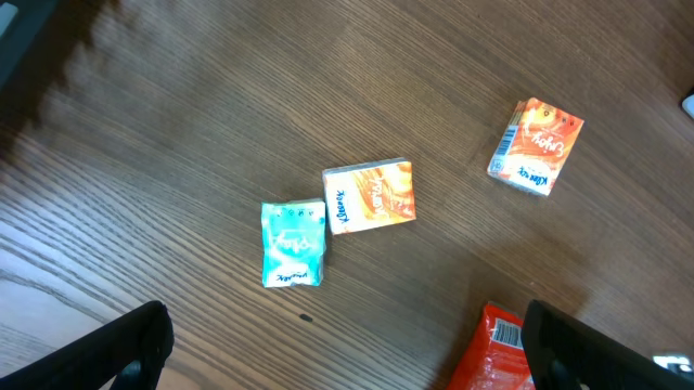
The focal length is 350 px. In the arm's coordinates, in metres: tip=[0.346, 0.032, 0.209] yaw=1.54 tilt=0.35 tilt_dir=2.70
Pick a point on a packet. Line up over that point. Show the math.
Packet: pixel (293, 220)
Spot straight below the gripper: (312, 205)
Error right in the picture ≈ -0.015 m
Error up in the picture ≈ -0.011 m
Picture right, in the arm's axes = (cos(yaw), sin(yaw)) = (cos(1.54), sin(1.54)) = (0.031, 1.000)
Picture up, in the arm's axes = (-sin(yaw), cos(yaw)) = (-1.000, 0.031)
Move = error right × picture right + error up × picture up = -0.015 × (0.031, 1.000) + (-0.011) × (-1.000, 0.031) = (0.011, -0.015) m
Goal = tip + move = (0.346, 0.032) + (0.011, -0.015) = (0.357, 0.017) m
Length of the move = √(0.011² + (-0.015)²) = 0.019 m
Lined up before the move (within 0.02 m)? 0.019 < 0.02, so yes
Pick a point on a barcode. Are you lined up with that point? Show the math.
Barcode: pixel (506, 330)
Spot straight below the gripper: (312, 205)
Error right in the picture ≈ 0.183 m
Error up in the picture ≈ -0.123 m
Picture right, in the arm's axes = (cos(yaw), sin(yaw)) = (cos(1.54), sin(1.54)) = (0.031, 1.000)
Picture up, in the arm's axes = (-sin(yaw), cos(yaw)) = (-1.000, 0.031)
Move = error right × picture right + error up × picture up = 0.183 × (0.031, 1.000) + (-0.123) × (-1.000, 0.031) = (0.129, 0.179) m
Goal = tip + move = (0.346, 0.032) + (0.129, 0.179) = (0.475, 0.211) m
Length of the move = √(0.129² + 0.179²) = 0.221 m
Lined up (within 0.02 m)? 0.221 ≥ 0.02, so no
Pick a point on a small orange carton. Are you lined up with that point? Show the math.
Small orange carton: pixel (543, 129)
Spot straight below the gripper: (312, 205)
Error right in the picture ≈ 0.196 m
Error up in the picture ≈ 0.063 m
Picture right, in the arm's axes = (cos(yaw), sin(yaw)) = (cos(1.54), sin(1.54)) = (0.031, 1.000)
Picture up, in the arm's axes = (-sin(yaw), cos(yaw)) = (-1.000, 0.031)
Move = error right × picture right + error up × picture up = 0.196 × (0.031, 1.000) + 0.063 × (-1.000, 0.031) = (-0.057, 0.198) m
Goal = tip + move = (0.346, 0.032) + (-0.057, 0.198) = (0.289, 0.230) m
Length of the move = √((-0.057)² + 0.198²) = 0.206 m
Lined up (within 0.02 m)? 0.206 ≥ 0.02, so no
